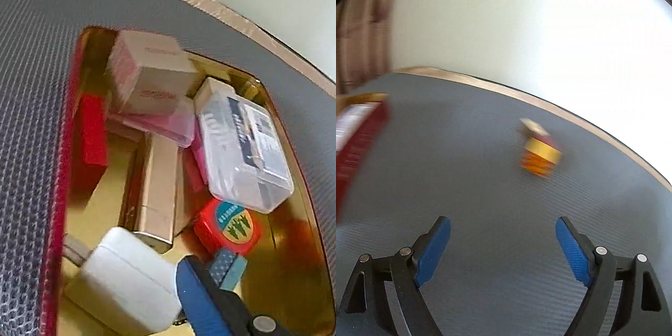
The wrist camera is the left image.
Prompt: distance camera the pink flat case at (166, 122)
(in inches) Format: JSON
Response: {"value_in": 9.7}

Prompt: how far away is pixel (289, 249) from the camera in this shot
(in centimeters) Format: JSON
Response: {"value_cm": 23.4}

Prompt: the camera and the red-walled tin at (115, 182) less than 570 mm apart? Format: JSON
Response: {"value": true}

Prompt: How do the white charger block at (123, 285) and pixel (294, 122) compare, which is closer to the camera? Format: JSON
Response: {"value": "white charger block at (123, 285)"}

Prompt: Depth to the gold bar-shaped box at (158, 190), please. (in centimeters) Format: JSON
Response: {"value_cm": 21.1}

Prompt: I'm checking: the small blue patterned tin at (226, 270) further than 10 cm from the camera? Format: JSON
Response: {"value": true}

